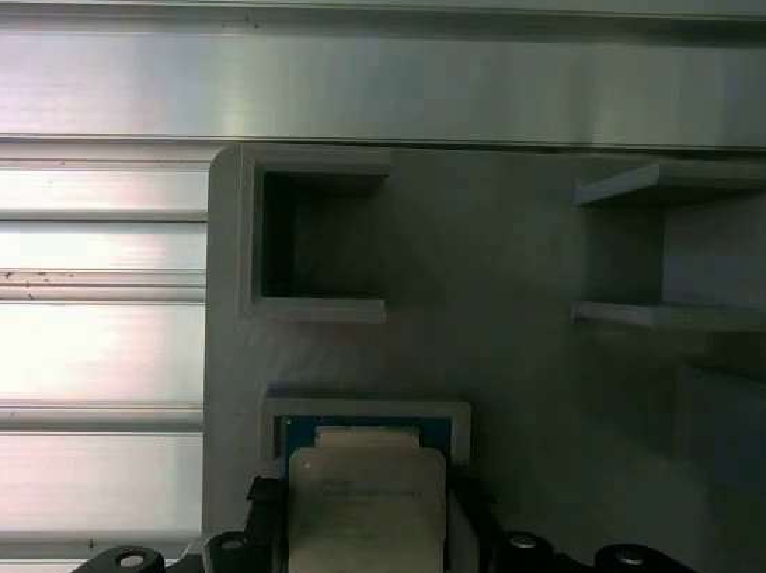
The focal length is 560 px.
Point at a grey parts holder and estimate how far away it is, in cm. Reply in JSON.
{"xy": [719, 209], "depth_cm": 14.0}
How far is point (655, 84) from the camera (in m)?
0.17
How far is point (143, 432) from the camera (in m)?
0.17
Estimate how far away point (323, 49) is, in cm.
16.4
